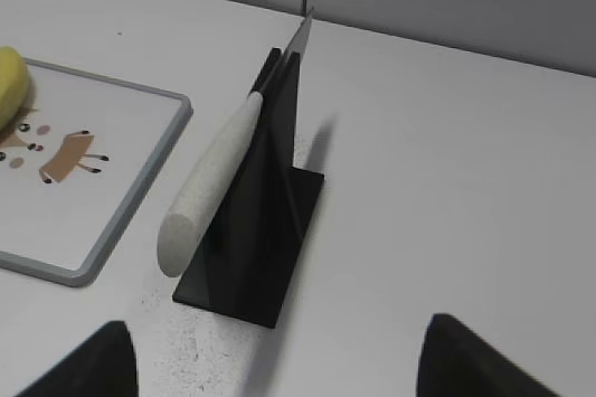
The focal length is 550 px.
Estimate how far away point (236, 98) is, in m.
0.532
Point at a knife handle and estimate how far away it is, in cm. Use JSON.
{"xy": [194, 207], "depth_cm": 25.8}
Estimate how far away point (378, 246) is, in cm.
43.4
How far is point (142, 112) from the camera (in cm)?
50.8
